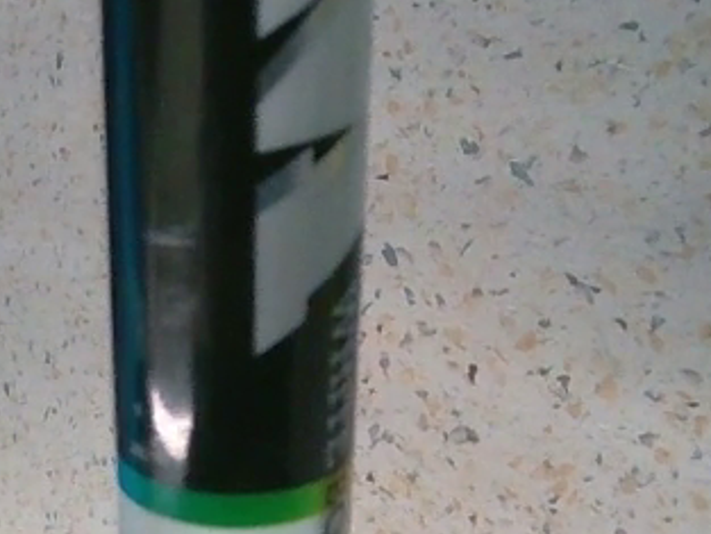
Q1. Compare the depth of the spot at (x=530, y=344) and the black-and-white pen at (x=230, y=226). Which is farther?
A1. The spot at (x=530, y=344).

Q2. depth from camera for the spot at (x=589, y=303)
A2. 15.7 cm.

Q3. How far do you reckon the black-and-white pen at (x=230, y=226) is from the spot at (x=78, y=35)?
A3. 22.8 cm.

Q4. For the log: distance between the spot at (x=530, y=344) and the spot at (x=439, y=373)?
A4. 2.0 cm.

Q5. For the log: distance between the spot at (x=575, y=330) and the spot at (x=528, y=139)?
A5. 3.5 cm.

Q6. What's the distance from my viewpoint to the spot at (x=76, y=62)?
A6. 25.6 cm.

Q7. distance the spot at (x=76, y=62) and the spot at (x=589, y=303)
A7. 16.9 cm.

